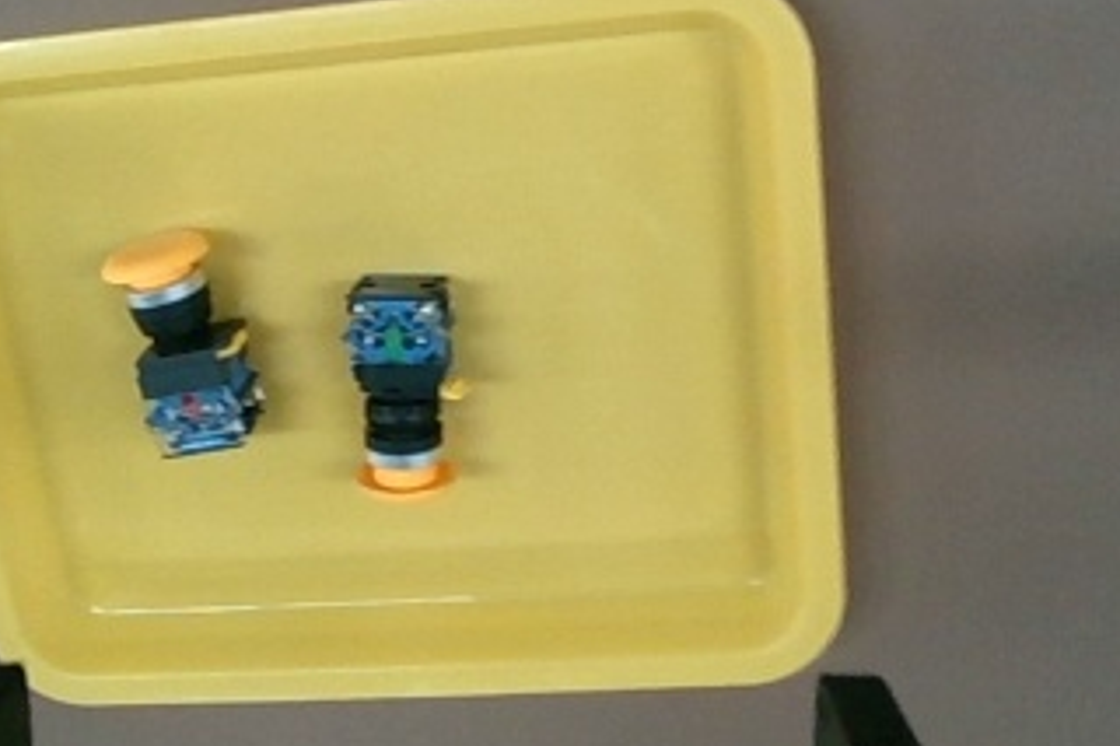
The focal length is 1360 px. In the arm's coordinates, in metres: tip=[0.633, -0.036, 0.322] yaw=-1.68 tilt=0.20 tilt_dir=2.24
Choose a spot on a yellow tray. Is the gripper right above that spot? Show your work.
Yellow tray: pixel (593, 148)
Where the gripper would land: (617, 151)
Error right in the image ≈ -0.008 m
Error up in the image ≈ 0.001 m
Image right, in the arm's axes = (cos(yaw), sin(yaw)) = (cos(-1.68), sin(-1.68)) = (-0.109, -0.994)
Image up, in the arm's axes = (-sin(yaw), cos(yaw)) = (0.994, -0.109)
Move = error right × image right + error up × image up = -0.008 × (-0.109, -0.994) + 0.001 × (0.994, -0.109) = (0.002, 0.008) m
Goal = tip + move = (0.633, -0.036) + (0.002, 0.008) = (0.635, -0.028) m
Length of the move = √(0.002² + 0.008²) = 0.008 m
Lined up (within 0.02 m)? 0.008 < 0.02, so yes
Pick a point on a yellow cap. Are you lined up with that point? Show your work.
Yellow cap: pixel (155, 260)
Where the gripper would land: (617, 151)
Error right in the image ≈ -0.159 m
Error up in the image ≈ -0.035 m
Image right, in the arm's axes = (cos(yaw), sin(yaw)) = (cos(-1.68), sin(-1.68)) = (-0.109, -0.994)
Image up, in the arm's axes = (-sin(yaw), cos(yaw)) = (0.994, -0.109)
Move = error right × image right + error up × image up = -0.159 × (-0.109, -0.994) + (-0.035) × (0.994, -0.109) = (-0.017, 0.162) m
Goal = tip + move = (0.633, -0.036) + (-0.017, 0.162) = (0.616, 0.126) m
Length of the move = √((-0.017)² + 0.162²) = 0.163 m
Lined up (within 0.02 m)? 0.163 ≥ 0.02, so no
